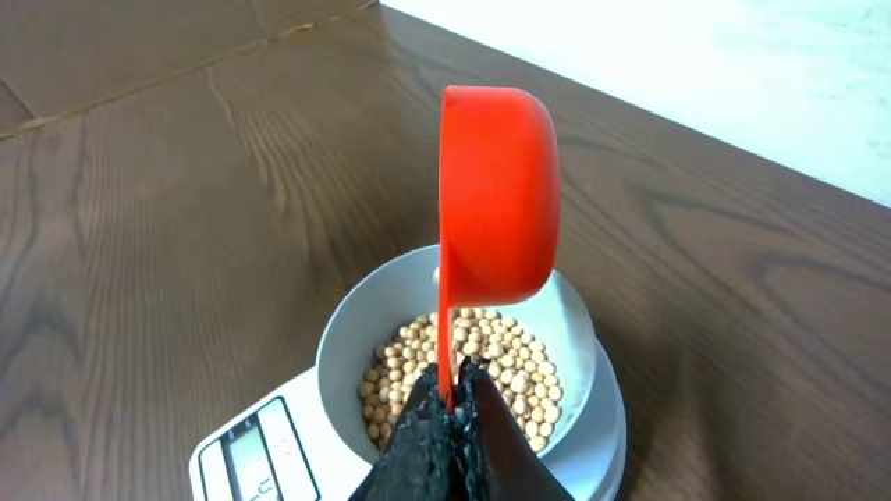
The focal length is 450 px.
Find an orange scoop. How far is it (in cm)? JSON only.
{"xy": [499, 164], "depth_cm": 10.0}
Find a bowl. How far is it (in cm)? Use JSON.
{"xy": [394, 294], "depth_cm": 23.7}
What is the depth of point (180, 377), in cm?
31.1
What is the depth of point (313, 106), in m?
0.585
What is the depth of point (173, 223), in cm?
44.8
